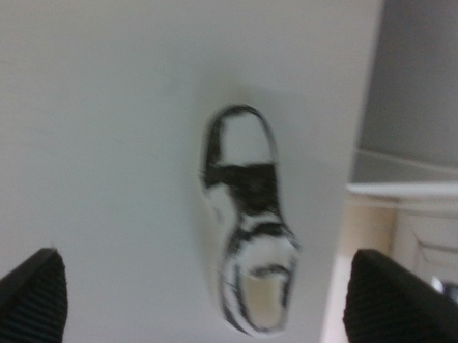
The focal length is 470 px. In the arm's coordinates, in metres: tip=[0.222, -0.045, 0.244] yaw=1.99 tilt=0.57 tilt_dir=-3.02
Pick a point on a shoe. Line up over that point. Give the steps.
Shoe: pixel (258, 248)
Where the gripper would land: (135, 262)
Error right in the picture ≈ 0.071 m
Error up in the picture ≈ 0.010 m
Picture right, in the arm's axes = (cos(yaw), sin(yaw)) = (cos(1.99), sin(1.99)) = (-0.407, 0.913)
Picture up, in the arm's axes = (-sin(yaw), cos(yaw)) = (-0.913, -0.407)
Move = error right × picture right + error up × picture up = 0.071 × (-0.407, 0.913) + 0.010 × (-0.913, -0.407) = (-0.038, 0.061) m
Goal = tip + move = (0.222, -0.045) + (-0.038, 0.061) = (0.184, 0.016) m
Length of the move = √((-0.038)² + 0.061²) = 0.072 m
Lined up to begin with (within 0.02 m)? 0.072 ≥ 0.02, so no
